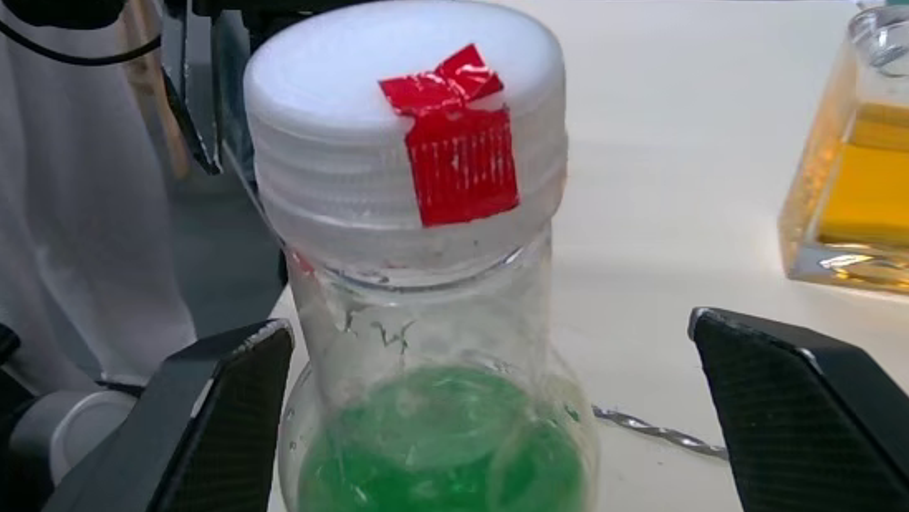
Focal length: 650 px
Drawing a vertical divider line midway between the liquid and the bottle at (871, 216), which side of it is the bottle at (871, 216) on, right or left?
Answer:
right
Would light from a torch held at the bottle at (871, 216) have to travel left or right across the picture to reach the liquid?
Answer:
left
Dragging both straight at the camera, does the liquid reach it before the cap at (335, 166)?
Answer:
no
